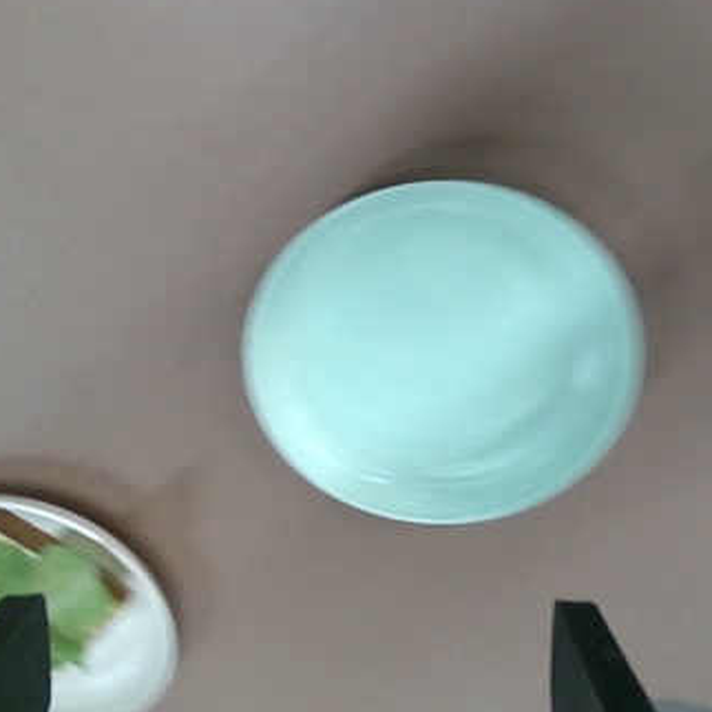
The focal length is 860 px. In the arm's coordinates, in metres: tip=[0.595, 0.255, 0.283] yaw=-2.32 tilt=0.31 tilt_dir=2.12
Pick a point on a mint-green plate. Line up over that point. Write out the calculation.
Mint-green plate: at (445, 350)
Where the gripper would land: (383, 208)
Gap right in the picture ≈ 0.032 m
Gap up in the picture ≈ -0.083 m
Picture right, in the arm's axes = (cos(yaw), sin(yaw)) = (cos(-2.32), sin(-2.32)) = (-0.681, -0.732)
Picture up, in the arm's axes = (-sin(yaw), cos(yaw)) = (0.732, -0.681)
Move = gap right · picture right + gap up · picture up = 0.032 · (-0.681, -0.732) + (-0.083) · (0.732, -0.681) = (-0.083, 0.033) m
Target = tip + move = (0.595, 0.255) + (-0.083, 0.033) = (0.512, 0.288) m
Distance to move = √((-0.083)² + 0.033²) = 0.089 m
Already lined up (within 0.02 m)? 0.089 ≥ 0.02, so no
